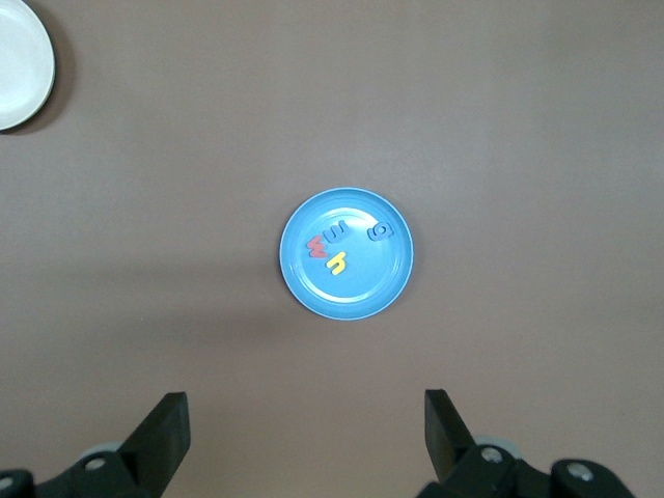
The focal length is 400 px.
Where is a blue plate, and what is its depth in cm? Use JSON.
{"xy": [347, 241], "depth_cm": 60.9}
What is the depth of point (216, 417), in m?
0.64
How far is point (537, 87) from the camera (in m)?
0.60
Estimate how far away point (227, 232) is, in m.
0.61
